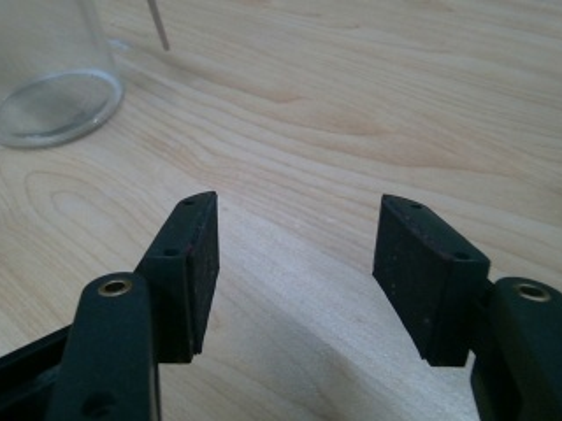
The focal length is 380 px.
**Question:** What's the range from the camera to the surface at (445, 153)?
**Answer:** Maybe 18.9cm.

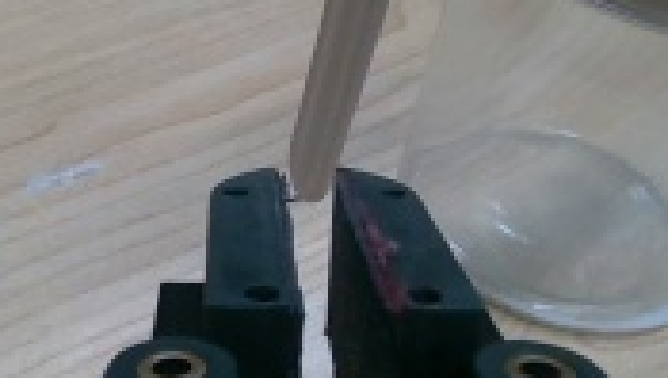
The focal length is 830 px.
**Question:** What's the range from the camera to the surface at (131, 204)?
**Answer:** Maybe 19.7cm.

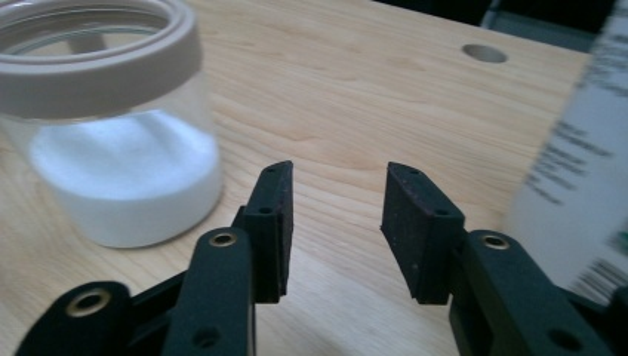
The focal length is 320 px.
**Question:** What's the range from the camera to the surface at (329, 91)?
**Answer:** Maybe 27.4cm.

